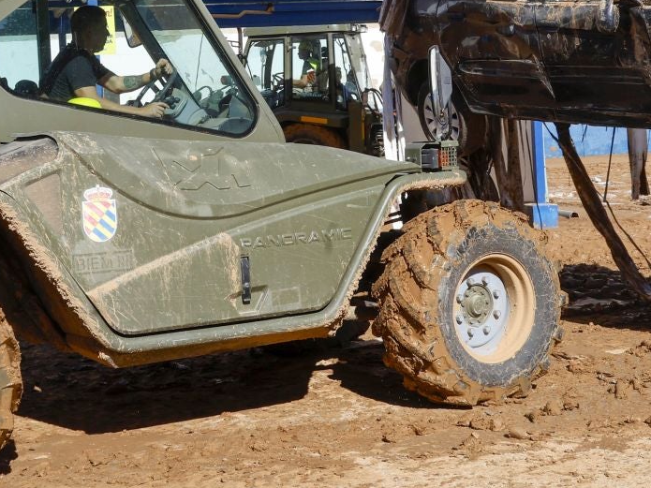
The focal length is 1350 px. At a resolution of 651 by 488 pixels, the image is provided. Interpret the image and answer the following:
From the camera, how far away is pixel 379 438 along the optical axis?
658 centimetres

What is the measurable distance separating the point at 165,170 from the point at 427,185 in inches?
61.3

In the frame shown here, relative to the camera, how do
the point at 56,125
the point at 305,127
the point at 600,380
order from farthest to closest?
the point at 305,127
the point at 600,380
the point at 56,125

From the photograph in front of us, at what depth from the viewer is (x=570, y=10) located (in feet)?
25.0

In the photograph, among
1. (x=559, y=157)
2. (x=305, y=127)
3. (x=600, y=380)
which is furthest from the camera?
(x=559, y=157)

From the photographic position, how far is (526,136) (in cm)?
1083

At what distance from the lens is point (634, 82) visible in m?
7.43

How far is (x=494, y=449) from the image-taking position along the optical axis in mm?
6296

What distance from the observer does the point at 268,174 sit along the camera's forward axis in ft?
21.1

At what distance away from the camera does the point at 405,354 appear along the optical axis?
22.6 feet

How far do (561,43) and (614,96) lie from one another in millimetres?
440

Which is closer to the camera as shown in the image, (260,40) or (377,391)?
(377,391)

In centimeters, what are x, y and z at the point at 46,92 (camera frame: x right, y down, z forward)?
(-134, -73, 645)

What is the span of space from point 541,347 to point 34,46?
3052mm

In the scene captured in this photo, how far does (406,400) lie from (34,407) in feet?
6.79

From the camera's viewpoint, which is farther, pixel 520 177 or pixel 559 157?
pixel 559 157

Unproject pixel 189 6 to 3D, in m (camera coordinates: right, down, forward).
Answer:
(-0.69, -1.20, 6.73)

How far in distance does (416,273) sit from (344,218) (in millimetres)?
500

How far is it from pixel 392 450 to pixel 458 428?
478 millimetres

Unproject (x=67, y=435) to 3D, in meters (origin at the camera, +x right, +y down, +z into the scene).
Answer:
(-1.31, 0.96, 6.94)

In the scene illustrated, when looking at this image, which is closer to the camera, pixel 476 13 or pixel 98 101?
pixel 98 101

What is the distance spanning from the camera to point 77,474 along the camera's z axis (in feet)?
20.3

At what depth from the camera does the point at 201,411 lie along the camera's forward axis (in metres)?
7.37
